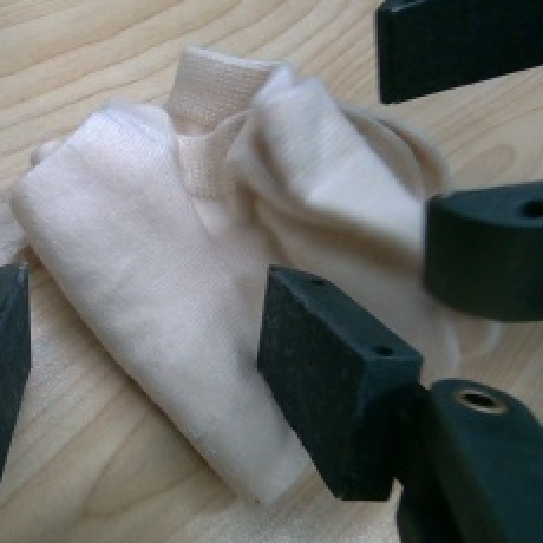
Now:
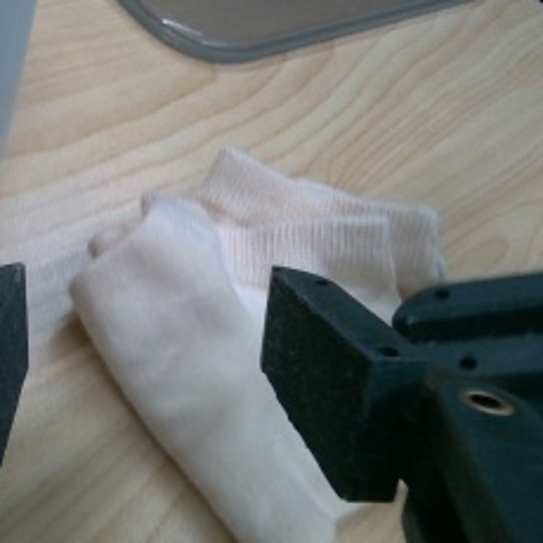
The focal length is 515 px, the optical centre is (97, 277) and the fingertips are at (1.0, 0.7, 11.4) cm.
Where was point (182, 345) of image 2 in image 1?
[137, 256]
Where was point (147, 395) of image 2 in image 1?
[100, 310]
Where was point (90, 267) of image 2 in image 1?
[29, 177]
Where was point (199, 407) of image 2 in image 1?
[158, 319]
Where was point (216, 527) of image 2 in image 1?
[183, 447]
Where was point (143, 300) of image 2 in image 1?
[89, 207]
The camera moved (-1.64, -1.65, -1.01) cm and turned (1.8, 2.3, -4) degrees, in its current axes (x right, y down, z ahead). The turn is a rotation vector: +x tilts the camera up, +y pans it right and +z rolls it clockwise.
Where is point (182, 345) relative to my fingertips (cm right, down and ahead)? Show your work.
Same point in image 1: (137, 256)
Lens distortion: small
Without the rotation = (137, 256) rotated by (-1.8, -2.3, 4) degrees = (117, 274)
Disparity in y = 274 - 345 = -71 px
Pixels from centre = 274 - 277 = -3 px
Depth = (focal length * move down - pixels from centre * move ahead) / disparity = (515 * (-1.65) - (-3) * (-1.01)) / (-71) = (-849.75 - 3.03) / (-71) = -852.78 / (-71) = 12.0 cm
Right of the camera = (x - centre x) * depth / focal length = (182 - 97) * 12.0 / 515 = 2.0 cm
Down from the camera = (y - centre y) * depth / focal length = (345 - 277) * 12.0 / 515 = 1.6 cm
Offset = (right, down, depth) - fingertips = (2.0, 1.6, 12.0) - (1.0, 0.7, 11.4) = (1.0, 0.9, 0.6) cm
Would the fingertips close on that exact spot? maybe
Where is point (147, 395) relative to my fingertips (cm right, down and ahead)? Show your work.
Same point in image 1: (100, 310)
Lens distortion: small
Without the rotation = (100, 310) rotated by (-1.8, -2.3, 4) degrees = (76, 326)
Disparity in x = 76 - 147 = -71 px
Pixels from centre = 76 - 97 = -21 px
Depth = (focal length * move right - pixels from centre * move ahead) / disparity = (515 * (-1.64) - (-21) * (-1.01)) / (-71) = (-844.6 - 21.21) / (-71) = -865.81 / (-71) = 12.2 cm
Right of the camera = (x - centre x) * depth / focal length = (147 - 97) * 12.2 / 515 = 1.2 cm
Down from the camera = (y - centre y) * depth / focal length = (395 - 277) * 12.2 / 515 = 2.8 cm
Offset = (right, down, depth) - fingertips = (1.2, 2.8, 12.2) - (1.0, 0.7, 11.4) = (0.2, 2.1, 0.8) cm
Would the fingertips close on that exact spot? no
